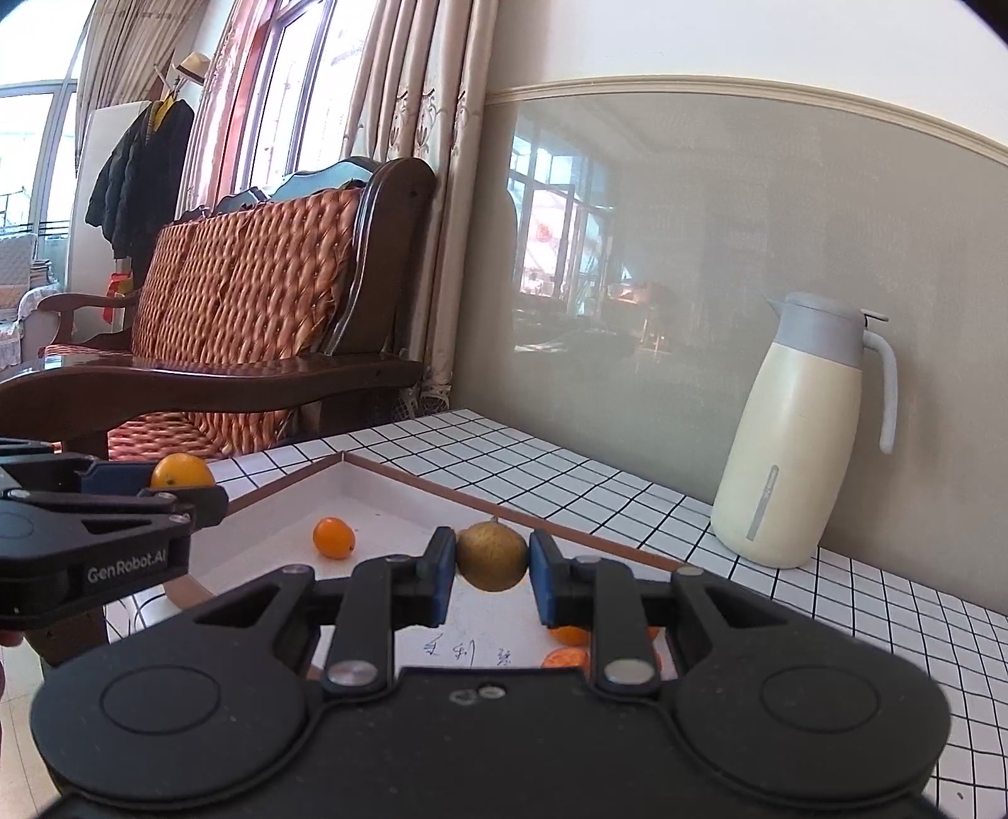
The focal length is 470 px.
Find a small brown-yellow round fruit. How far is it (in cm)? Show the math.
Location: (491, 552)
Opposite edges: (492, 520), (492, 591)
Apparent size = 591 − 520 = 71 px
True size ≈ 2.0 cm
Depth = focal length × true size / apparent size = 470 × 2.0 / 71 = 13.2 cm
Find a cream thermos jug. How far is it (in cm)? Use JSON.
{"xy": [782, 479], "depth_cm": 38.9}
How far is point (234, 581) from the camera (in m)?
0.29
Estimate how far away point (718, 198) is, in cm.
51.1
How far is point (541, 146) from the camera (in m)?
0.66
